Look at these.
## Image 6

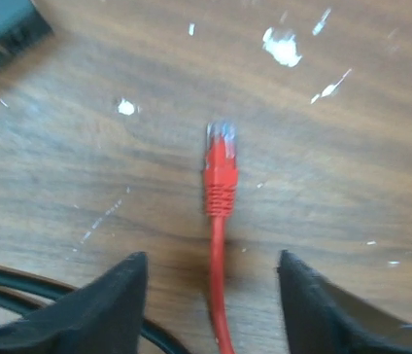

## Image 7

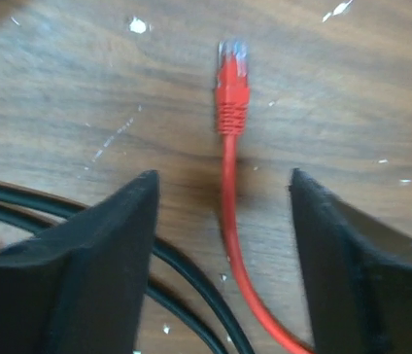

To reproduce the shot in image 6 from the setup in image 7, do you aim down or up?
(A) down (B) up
B
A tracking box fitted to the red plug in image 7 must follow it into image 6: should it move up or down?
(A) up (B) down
B
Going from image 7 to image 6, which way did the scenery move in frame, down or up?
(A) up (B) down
B
